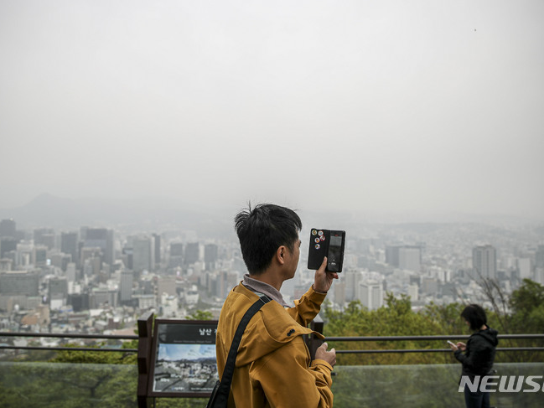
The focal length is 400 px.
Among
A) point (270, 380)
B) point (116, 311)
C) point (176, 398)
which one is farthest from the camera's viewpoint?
point (116, 311)

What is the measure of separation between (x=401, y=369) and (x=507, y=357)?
661 centimetres

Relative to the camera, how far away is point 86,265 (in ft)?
35.7

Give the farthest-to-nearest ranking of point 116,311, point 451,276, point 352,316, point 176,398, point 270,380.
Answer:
point 451,276
point 116,311
point 352,316
point 176,398
point 270,380

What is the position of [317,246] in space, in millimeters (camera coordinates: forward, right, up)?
(1473, 169, -160)

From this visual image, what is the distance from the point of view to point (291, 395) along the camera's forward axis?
3.32 feet

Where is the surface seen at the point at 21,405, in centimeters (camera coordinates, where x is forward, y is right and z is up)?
(337, -209, -169)

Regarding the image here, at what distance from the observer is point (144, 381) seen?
2.89 meters

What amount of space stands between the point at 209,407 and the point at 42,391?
9.47 feet

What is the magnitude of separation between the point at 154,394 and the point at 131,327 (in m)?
6.35

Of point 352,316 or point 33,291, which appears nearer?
point 352,316

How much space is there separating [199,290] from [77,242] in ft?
13.3

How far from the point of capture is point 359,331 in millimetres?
7453

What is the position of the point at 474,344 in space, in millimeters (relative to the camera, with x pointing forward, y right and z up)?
(2913, 1506, -1048)

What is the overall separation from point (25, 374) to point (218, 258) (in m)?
7.98

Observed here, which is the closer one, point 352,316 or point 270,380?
point 270,380

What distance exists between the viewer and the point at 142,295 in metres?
10.3

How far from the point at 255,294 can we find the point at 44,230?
39.7 feet

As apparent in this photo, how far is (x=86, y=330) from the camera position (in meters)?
8.54

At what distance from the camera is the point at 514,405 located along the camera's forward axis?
3.50 m

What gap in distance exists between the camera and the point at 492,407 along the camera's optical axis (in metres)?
3.35

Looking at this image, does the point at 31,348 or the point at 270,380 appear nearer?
the point at 270,380

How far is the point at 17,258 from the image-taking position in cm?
1039
